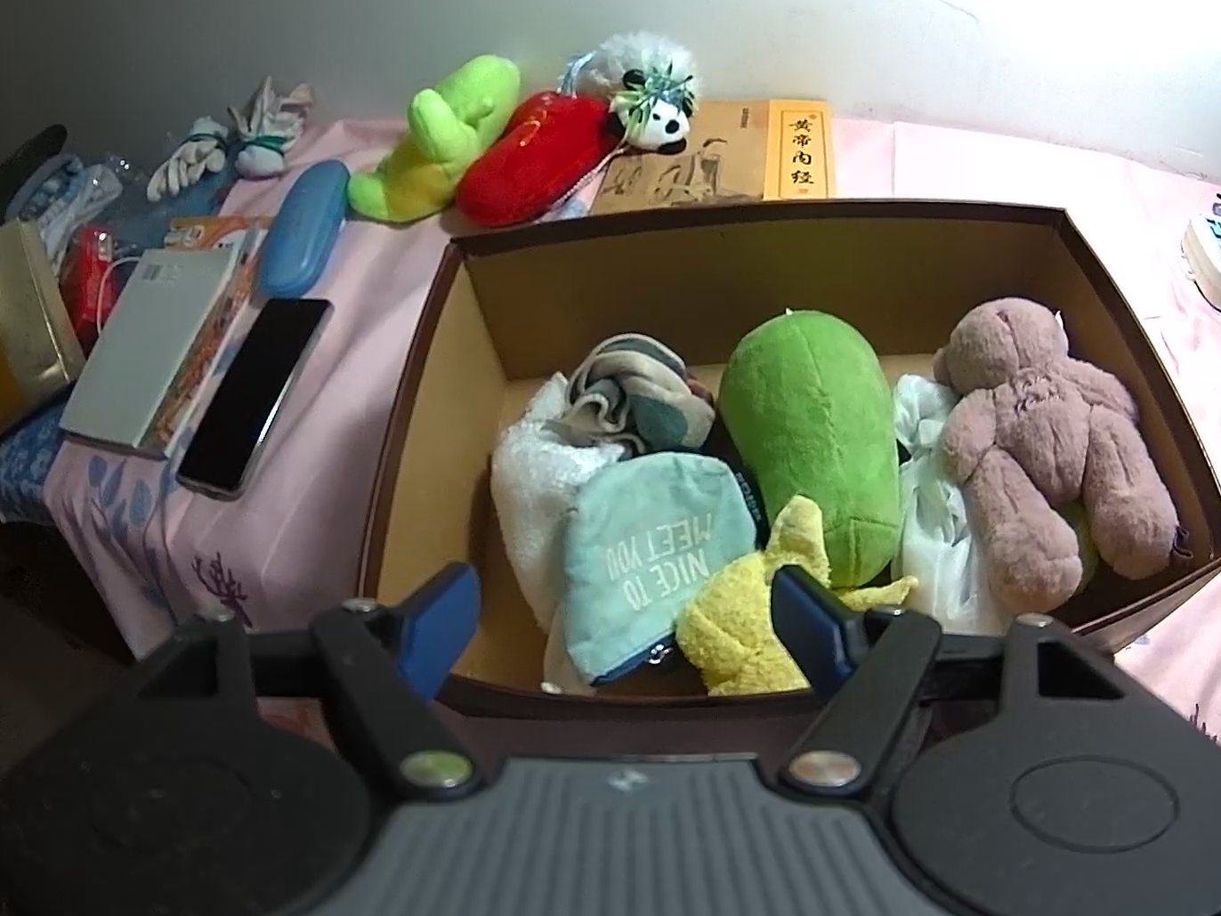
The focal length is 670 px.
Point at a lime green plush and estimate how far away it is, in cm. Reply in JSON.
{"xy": [807, 407], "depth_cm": 28.1}
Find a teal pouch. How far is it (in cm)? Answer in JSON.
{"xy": [654, 523], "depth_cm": 27.8}
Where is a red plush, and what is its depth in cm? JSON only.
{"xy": [555, 138], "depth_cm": 49.2}
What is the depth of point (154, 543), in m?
0.384
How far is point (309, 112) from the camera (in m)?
0.653
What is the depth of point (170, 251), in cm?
53.7
